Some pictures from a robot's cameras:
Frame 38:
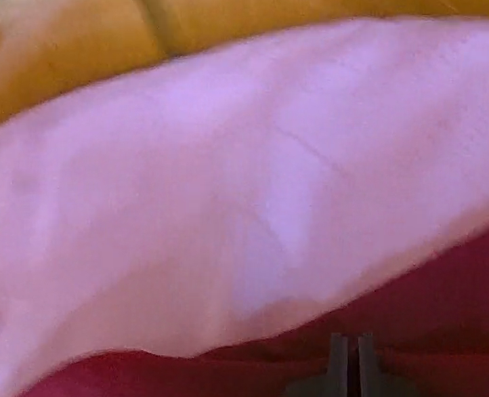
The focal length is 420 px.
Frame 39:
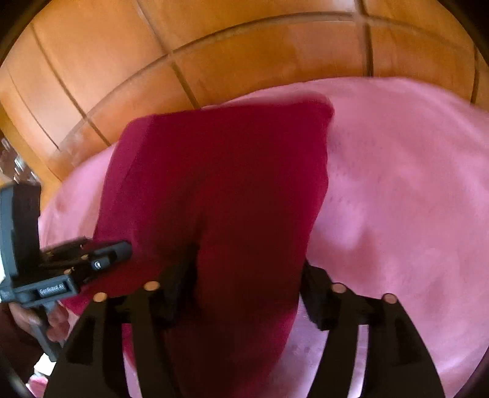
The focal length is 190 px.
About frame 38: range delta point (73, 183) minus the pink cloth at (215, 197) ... 6 cm
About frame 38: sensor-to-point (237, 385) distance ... 13 cm
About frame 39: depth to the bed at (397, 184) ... 13 cm
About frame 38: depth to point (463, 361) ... 11 cm
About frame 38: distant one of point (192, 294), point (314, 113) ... Point (314, 113)
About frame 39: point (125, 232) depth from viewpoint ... 14 cm
